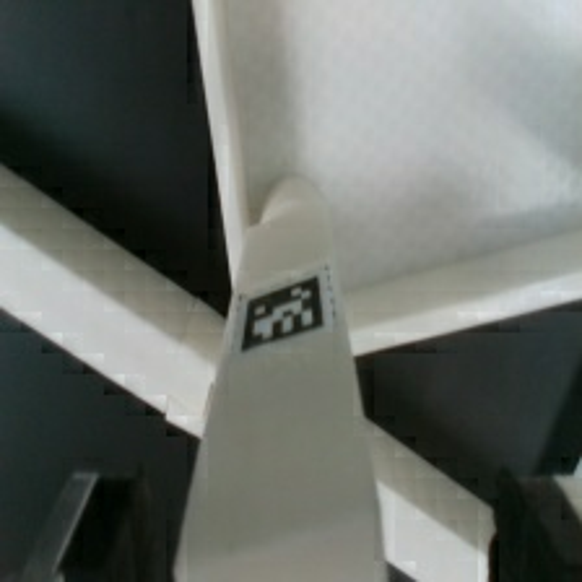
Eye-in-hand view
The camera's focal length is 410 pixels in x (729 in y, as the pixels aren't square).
### So how far away from us is the surface at (362, 401) in this picture?
about 21.0 cm

### I want to know how far the surface at (55, 289) is from the camera.
about 16.5 cm

### Find the depth of the surface at (411, 177).
about 18.3 cm

### what is distance of the surface at (139, 268) to the camera
about 18.9 cm

### What's the camera's distance to the surface at (22, 216)?
about 17.0 cm

### How far away does the surface at (378, 177) sit from the point where this was shot?
about 18.3 cm

